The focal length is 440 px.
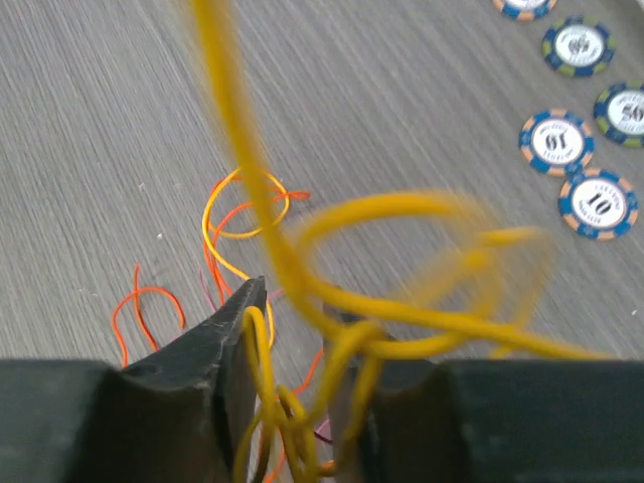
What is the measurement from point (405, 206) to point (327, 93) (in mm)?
87

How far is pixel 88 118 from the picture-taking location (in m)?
0.272

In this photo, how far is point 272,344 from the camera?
0.233 meters

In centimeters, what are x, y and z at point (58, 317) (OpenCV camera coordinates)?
(-15.1, 4.4, 24.1)

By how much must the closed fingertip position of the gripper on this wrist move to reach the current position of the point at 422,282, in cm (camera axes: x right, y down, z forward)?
(6.4, 0.5, 8.9)

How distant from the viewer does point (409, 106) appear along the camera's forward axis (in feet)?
0.866

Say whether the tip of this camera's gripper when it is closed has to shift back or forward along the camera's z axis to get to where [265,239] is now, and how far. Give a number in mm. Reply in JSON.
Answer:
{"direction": "forward", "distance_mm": 96}

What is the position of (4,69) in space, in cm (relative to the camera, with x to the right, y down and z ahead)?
(-21.7, -11.7, 28.4)

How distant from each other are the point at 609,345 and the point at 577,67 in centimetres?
16.0

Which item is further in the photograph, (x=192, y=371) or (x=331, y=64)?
(x=331, y=64)

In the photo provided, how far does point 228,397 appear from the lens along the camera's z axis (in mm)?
81

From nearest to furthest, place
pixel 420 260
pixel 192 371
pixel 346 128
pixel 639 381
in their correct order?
pixel 639 381
pixel 192 371
pixel 420 260
pixel 346 128

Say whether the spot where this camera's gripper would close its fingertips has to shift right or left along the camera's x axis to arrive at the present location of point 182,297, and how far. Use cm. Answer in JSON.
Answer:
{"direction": "left", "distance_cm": 6.8}

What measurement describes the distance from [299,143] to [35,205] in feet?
0.549

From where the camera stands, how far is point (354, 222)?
0.246 metres

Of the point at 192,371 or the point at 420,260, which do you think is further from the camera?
the point at 420,260

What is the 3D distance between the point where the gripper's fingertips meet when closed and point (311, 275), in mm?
88

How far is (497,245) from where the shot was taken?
0.241 m

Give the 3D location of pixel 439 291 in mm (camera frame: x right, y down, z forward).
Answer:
(62, 27, 235)

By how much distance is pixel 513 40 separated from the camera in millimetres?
272

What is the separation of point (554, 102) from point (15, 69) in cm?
34.8

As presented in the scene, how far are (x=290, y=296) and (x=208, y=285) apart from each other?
47mm

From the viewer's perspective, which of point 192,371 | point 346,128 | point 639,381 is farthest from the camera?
point 346,128

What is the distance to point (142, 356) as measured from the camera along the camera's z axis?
0.234 m

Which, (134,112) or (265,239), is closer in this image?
(265,239)

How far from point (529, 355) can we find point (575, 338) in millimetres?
26

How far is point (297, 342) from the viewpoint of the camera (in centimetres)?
23.3
